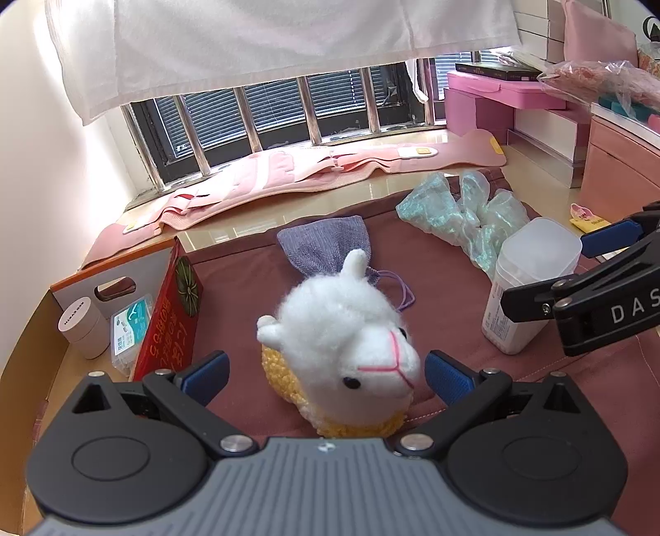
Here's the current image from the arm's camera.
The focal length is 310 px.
[INFO] the red booklet at (173,318) distance from lens: 0.23 m
[INFO] the white jar at (82,325) distance from lens: 0.25 m
[INFO] the surface at (499,354) distance from lens: 0.19 m
